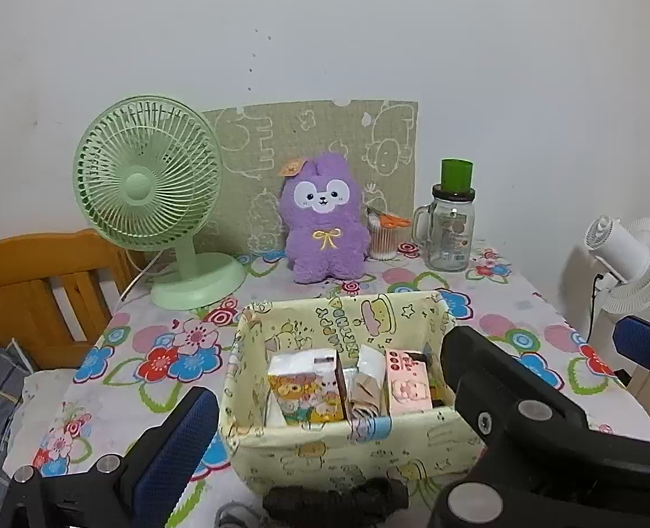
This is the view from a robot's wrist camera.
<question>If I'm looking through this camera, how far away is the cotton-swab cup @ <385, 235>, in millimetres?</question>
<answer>613</answer>
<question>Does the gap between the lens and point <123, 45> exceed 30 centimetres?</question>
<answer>yes</answer>
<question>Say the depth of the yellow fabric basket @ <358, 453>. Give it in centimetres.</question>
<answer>21.8</answer>
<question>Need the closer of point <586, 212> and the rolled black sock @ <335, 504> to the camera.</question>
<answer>rolled black sock @ <335, 504></answer>
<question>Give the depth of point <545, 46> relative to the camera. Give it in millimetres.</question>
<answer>529</answer>
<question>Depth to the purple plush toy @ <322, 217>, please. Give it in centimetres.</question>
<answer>55.7</answer>
